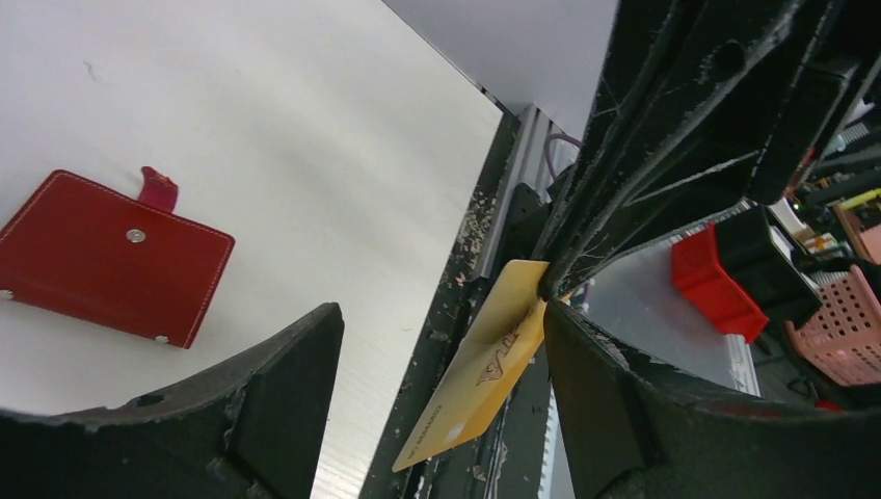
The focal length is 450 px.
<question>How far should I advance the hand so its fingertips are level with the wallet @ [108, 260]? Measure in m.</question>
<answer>0.077 m</answer>
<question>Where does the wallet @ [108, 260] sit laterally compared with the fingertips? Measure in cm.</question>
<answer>19.0 cm to the left</answer>
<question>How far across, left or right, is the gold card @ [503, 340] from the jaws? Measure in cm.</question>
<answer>2.1 cm to the right</answer>
